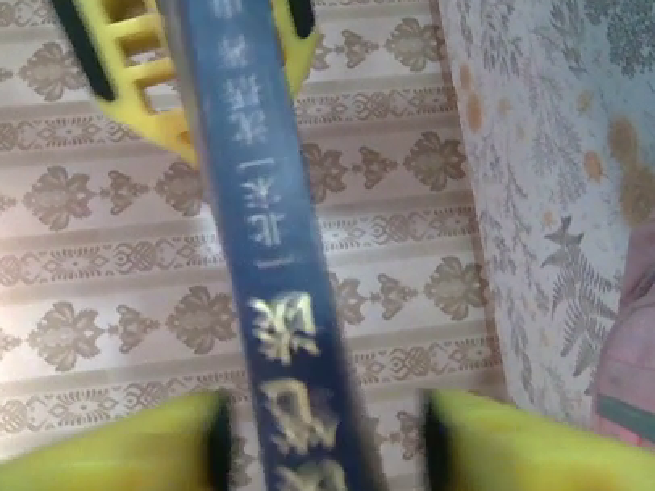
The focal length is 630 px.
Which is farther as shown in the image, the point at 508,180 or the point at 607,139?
the point at 508,180

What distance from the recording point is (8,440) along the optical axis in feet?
2.024

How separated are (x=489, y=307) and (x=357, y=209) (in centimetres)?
17.7

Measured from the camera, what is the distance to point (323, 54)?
70.4 centimetres

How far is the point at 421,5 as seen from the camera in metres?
0.725

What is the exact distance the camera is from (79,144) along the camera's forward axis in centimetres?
65.9

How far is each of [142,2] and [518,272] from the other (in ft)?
1.608

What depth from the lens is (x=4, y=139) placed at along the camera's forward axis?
0.649 metres

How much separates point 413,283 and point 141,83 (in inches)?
21.89

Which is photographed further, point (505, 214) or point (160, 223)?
point (160, 223)

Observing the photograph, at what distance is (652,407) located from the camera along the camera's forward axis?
9.65 inches

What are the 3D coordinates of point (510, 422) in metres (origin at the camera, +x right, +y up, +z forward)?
(0.023, -0.022, 0.082)

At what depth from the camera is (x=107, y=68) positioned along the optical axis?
0.145 meters

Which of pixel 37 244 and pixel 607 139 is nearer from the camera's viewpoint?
pixel 607 139

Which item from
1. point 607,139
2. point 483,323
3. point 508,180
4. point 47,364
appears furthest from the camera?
point 483,323

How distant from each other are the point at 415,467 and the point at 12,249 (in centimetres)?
46.7

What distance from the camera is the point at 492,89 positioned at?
57.9 centimetres

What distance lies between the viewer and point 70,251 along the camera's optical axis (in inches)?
25.36

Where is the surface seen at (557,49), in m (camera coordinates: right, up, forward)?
(0.171, 0.146, 0.458)

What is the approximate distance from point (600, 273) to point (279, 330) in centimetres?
41.7

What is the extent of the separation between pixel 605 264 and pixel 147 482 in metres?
0.425

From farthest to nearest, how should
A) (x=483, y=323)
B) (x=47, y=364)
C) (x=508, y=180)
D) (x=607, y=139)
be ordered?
(x=483, y=323)
(x=47, y=364)
(x=508, y=180)
(x=607, y=139)

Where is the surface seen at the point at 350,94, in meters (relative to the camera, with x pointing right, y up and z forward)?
(0.026, 0.171, 0.701)
